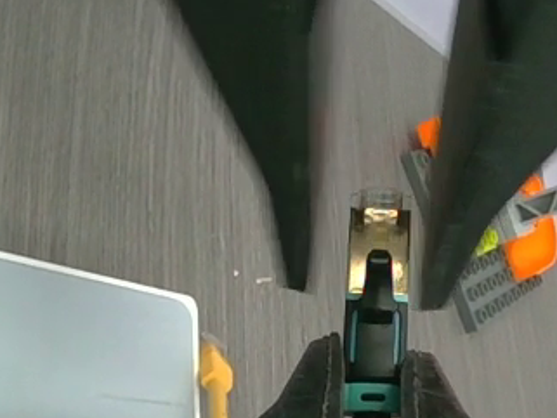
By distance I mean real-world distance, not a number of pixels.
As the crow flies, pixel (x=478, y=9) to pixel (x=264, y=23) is 4 cm.
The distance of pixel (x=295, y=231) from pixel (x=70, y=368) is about 14 cm.
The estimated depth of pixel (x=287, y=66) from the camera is 12 cm.
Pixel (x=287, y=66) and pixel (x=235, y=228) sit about 25 cm from each other.
